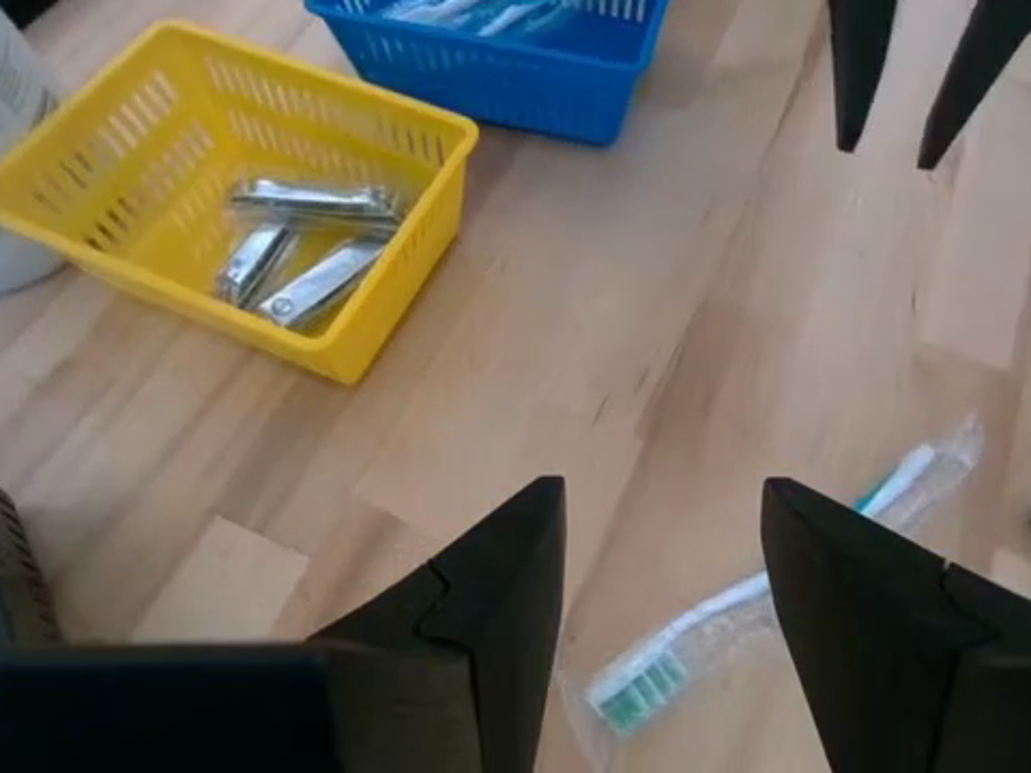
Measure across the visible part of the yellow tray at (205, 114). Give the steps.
Physical size ≈ 15.1 cm
Opposite edges: (64, 105), (435, 264)
Size in pixels = √((435 - 64)² + (264 - 105)²) = 404 px
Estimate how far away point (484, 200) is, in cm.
32.7
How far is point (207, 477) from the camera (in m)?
0.263
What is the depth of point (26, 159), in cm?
25.7
